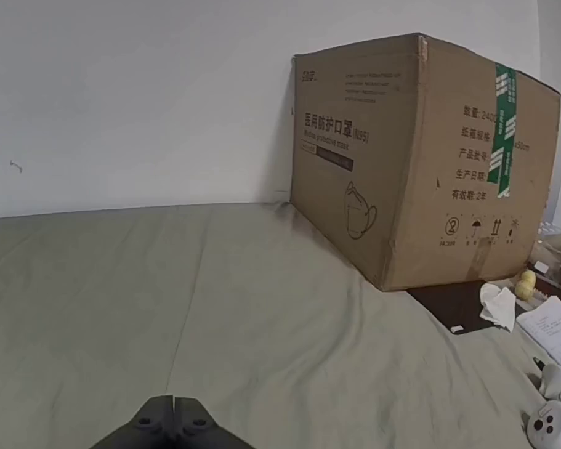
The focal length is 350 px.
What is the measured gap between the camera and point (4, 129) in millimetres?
833

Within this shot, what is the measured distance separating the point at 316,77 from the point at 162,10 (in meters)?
0.493

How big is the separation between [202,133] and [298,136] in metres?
0.308

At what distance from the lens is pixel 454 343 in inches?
21.96

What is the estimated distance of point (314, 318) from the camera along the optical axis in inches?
23.18

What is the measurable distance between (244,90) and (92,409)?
0.994 m

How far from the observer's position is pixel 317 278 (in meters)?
0.727

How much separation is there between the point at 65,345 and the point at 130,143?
0.746 m

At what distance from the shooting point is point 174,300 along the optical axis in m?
0.582

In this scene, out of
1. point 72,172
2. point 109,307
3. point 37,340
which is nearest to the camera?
point 37,340

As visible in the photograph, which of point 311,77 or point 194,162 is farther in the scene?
point 194,162

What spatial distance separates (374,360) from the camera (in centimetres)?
50.1

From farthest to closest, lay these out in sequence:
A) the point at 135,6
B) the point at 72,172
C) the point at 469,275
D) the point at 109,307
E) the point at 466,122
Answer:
the point at 72,172
the point at 135,6
the point at 469,275
the point at 466,122
the point at 109,307

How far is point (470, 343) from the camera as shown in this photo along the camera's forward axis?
56.4cm

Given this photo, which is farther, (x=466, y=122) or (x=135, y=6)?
(x=135, y=6)

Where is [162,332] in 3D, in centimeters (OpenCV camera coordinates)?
(-17.4, 16.6, 49.5)

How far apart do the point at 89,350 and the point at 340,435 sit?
363 millimetres

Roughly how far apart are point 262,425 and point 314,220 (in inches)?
28.72

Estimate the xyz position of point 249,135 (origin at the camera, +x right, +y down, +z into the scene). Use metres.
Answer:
(-0.092, -0.290, 1.134)

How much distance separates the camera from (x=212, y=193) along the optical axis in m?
1.159

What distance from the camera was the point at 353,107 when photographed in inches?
31.41

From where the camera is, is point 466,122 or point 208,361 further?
point 466,122

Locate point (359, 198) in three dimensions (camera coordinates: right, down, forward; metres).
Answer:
(0.183, -0.061, 0.803)
